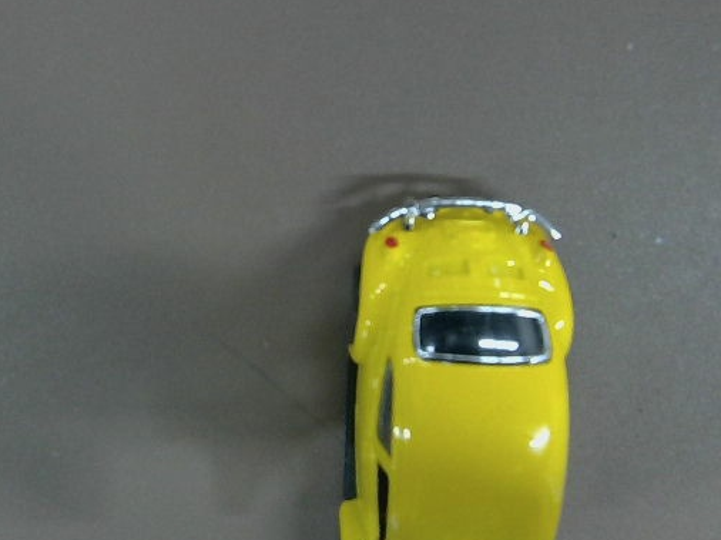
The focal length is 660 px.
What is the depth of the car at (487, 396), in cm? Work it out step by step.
True span ≈ 4.3 cm
Edges: (354, 388), (569, 401)
Apparent span = sqrt((569 - 354)^2 + (401 - 388)^2) = 215 px
Distance = focal length * true span / apparent span = 660 * 4.3 / 215 = 13.2 cm
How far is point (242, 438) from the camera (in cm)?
16.7
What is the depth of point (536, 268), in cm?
13.4
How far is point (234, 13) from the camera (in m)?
0.143
